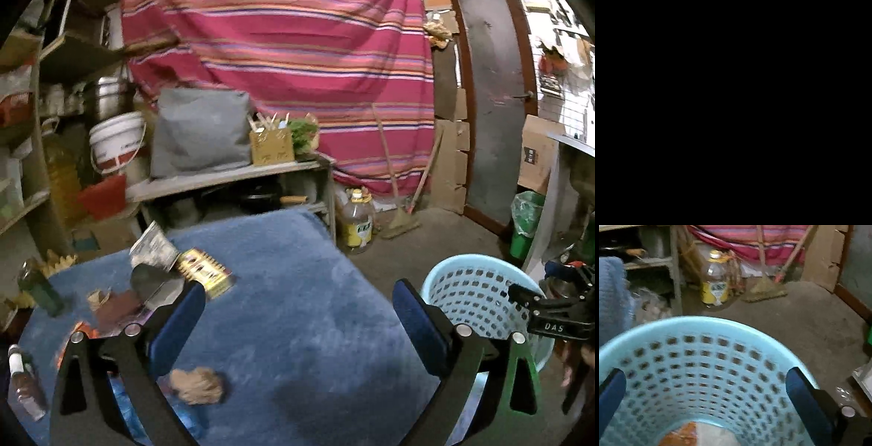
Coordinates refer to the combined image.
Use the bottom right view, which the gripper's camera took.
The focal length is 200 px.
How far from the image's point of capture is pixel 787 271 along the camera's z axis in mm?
1450

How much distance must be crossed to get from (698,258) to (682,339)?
937 millimetres

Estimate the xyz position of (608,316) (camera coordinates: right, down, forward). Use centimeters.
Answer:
(-22.5, -3.0, 31.2)

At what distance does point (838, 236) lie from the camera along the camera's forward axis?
4.053ft

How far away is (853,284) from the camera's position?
50.54 inches

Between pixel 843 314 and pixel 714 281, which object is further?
pixel 843 314

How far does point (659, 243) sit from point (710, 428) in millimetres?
725

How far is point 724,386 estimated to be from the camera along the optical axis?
0.323 m

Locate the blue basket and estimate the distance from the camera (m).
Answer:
(690, 391), 0.334 m

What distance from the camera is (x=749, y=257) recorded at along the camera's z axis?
130.0 centimetres

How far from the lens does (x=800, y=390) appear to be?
0.330 ft

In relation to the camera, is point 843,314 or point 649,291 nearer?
point 649,291

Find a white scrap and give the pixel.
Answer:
(715,445)

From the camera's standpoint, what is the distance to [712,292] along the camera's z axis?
1.085 meters

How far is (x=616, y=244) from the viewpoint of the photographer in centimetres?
69.1

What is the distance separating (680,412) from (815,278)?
1529 mm

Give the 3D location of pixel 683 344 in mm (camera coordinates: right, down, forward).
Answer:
(-70, 13, 275)

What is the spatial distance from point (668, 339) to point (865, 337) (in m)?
1.244

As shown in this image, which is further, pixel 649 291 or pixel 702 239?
pixel 702 239
